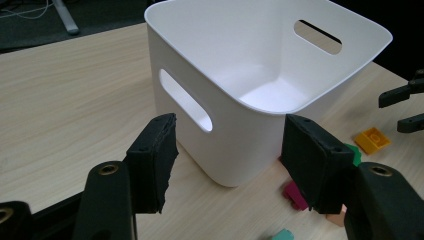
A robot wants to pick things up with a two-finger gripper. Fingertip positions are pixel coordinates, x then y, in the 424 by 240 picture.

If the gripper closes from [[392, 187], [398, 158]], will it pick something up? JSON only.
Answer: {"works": false, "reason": "misses"}

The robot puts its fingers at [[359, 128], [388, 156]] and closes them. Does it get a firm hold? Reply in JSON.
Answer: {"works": true}

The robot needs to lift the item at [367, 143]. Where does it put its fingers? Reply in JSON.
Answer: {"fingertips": [[342, 132], [394, 153]]}

